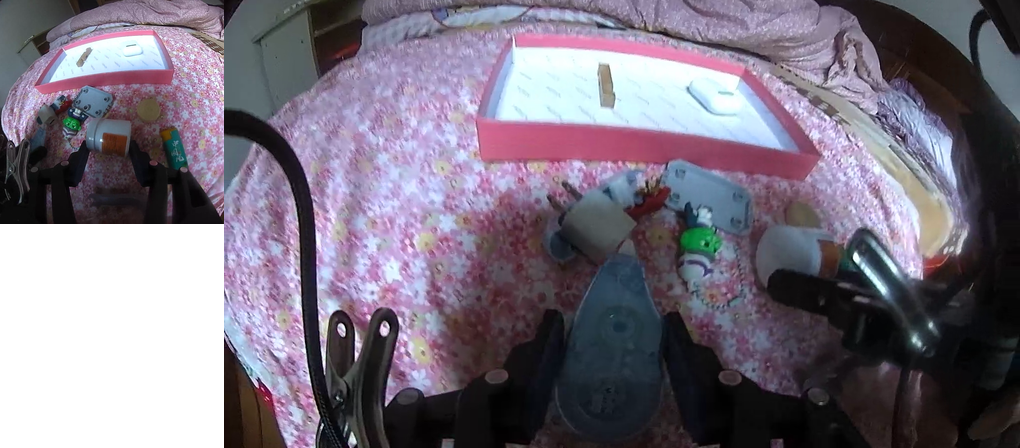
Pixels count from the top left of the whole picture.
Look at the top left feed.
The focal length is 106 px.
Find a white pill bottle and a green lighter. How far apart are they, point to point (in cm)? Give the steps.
White pill bottle: at (110, 136), depth ≈ 9.7 cm
Green lighter: at (174, 148), depth ≈ 10.2 cm
Difference across the image ≈ 7.7 cm
Depth difference = 10.2 - 9.7 = 0.5 cm
Straight-line distance = √(difference across the image² + depth difference²) = √(7.7² + 0.5²) = 7.7 cm
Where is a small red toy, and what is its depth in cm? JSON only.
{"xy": [61, 104], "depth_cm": 16.8}
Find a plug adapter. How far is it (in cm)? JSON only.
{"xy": [47, 114], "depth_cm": 15.7}
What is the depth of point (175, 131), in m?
0.111
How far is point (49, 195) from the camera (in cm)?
11.4
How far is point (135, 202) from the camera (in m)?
0.089
